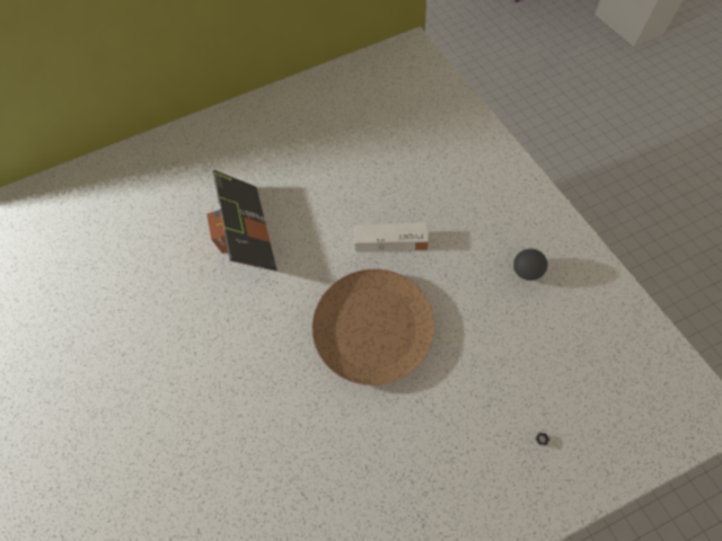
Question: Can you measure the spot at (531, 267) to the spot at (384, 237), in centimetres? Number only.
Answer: 19.6

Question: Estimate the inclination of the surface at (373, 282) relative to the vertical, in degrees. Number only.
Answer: 67

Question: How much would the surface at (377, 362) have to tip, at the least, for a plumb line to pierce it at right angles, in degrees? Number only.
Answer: 0

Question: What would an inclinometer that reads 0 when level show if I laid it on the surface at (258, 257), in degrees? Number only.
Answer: 54

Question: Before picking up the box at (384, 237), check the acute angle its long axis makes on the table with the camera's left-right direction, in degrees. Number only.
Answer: 1

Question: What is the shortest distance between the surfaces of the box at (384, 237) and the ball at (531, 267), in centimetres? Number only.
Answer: 11.5

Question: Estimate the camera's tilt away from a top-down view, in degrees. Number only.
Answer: 27

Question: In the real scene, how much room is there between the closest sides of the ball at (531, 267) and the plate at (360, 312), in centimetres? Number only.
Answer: 12.1

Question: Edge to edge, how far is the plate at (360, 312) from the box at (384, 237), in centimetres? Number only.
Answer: 3.6

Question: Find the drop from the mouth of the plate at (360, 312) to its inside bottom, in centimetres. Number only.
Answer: 1.4

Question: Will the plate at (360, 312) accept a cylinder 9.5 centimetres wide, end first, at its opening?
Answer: yes

